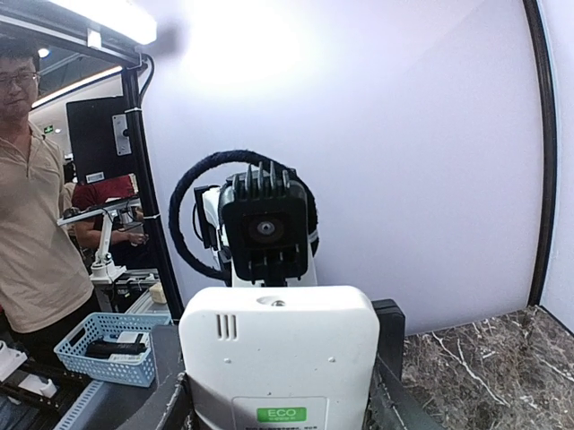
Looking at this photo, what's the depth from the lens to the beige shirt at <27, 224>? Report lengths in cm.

about 64.0 cm

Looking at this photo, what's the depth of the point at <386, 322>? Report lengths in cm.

about 14.1 cm

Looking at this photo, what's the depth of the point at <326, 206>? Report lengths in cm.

about 66.2 cm

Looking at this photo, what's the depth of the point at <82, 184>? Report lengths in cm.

about 69.8 cm

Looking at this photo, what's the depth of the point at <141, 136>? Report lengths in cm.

about 64.3 cm

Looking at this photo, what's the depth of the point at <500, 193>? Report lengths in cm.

about 62.6 cm

